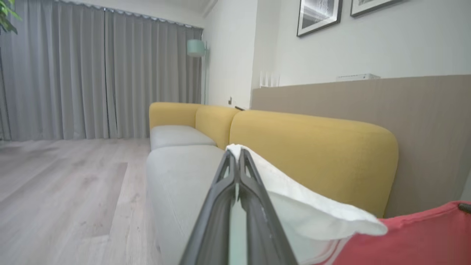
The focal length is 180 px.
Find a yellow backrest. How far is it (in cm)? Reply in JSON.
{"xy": [313, 155], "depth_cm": 79.1}
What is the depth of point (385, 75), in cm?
102.6
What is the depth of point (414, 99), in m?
0.71
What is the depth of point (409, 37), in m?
0.92
